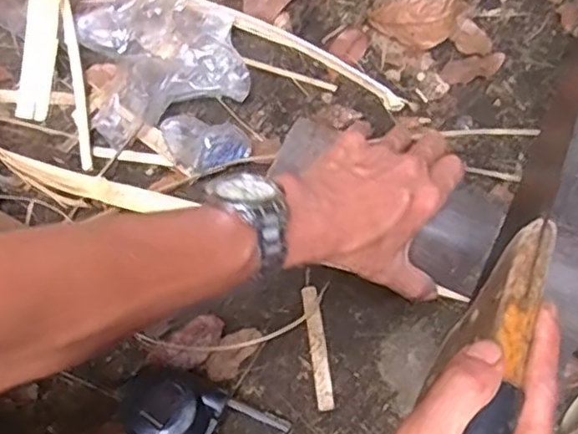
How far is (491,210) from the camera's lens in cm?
45.9

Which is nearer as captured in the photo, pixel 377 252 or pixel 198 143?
pixel 377 252

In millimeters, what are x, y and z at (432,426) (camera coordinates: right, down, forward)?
(63, 92, 289)

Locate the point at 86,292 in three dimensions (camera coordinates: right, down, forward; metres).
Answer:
(-0.090, 0.033, 0.294)

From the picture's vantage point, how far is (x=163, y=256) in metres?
0.32

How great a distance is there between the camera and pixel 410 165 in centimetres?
42.8

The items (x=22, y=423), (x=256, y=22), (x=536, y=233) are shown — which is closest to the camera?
(x=536, y=233)

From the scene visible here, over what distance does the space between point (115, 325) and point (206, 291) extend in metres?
0.05

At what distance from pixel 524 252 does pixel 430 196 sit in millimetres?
91

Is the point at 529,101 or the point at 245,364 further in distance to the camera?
the point at 529,101

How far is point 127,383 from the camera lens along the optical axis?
0.56 m

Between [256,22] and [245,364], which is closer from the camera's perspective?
[245,364]

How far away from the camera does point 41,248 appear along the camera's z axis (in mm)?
275

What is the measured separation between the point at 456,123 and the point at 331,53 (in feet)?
0.54

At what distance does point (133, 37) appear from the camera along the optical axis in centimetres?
75.5

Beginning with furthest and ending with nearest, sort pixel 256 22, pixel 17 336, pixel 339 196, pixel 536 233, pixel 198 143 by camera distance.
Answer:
pixel 256 22 → pixel 198 143 → pixel 339 196 → pixel 536 233 → pixel 17 336

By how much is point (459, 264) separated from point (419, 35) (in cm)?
40.2

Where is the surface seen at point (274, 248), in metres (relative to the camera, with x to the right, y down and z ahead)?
(-0.008, 0.017, 0.364)

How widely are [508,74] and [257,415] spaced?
1.526 feet

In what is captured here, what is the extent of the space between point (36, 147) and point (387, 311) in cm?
40.2

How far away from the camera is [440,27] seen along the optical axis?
0.78 metres

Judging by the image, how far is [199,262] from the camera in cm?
33.2

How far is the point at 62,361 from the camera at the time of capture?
0.960ft
